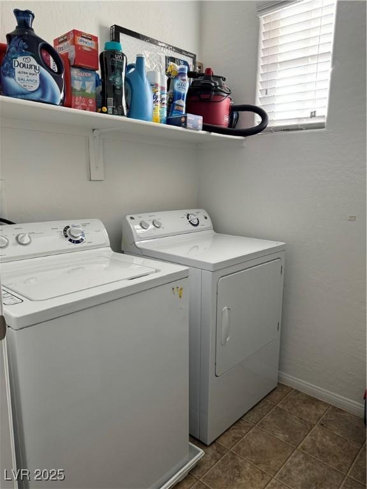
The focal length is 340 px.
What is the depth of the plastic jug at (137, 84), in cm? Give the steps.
Edges: (137, 55), (141, 120)
True size ~ 31.2 cm
Apparent size = sqrt((141 - 137)**2 + (120 - 55)**2) = 65 px
Depth = focal length * true size / apparent size = 340 * 31.2 / 65 = 163.2 cm
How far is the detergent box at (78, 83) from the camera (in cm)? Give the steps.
Edges: (67, 53), (71, 108)
True size ~ 22.9 cm
Apparent size = sqrt((71 - 67)**2 + (108 - 53)**2) = 55 px
Depth = focal length * true size / apparent size = 340 * 22.9 / 55 = 141.6 cm
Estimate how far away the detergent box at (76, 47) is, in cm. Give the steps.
Edges: (54, 47), (98, 47)
True size ~ 18.5 cm
Apparent size = 98 - 54 = 44 px
Depth = focal length * true size / apparent size = 340 * 18.5 / 44 = 143.0 cm
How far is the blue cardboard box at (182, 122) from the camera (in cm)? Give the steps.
Edges: (166, 117), (202, 124)
True size ~ 19.5 cm
Apparent size = sqrt((202 - 166)**2 + (124 - 117)**2) = 37 px
Depth = focal length * true size / apparent size = 340 * 19.5 / 37 = 179.2 cm
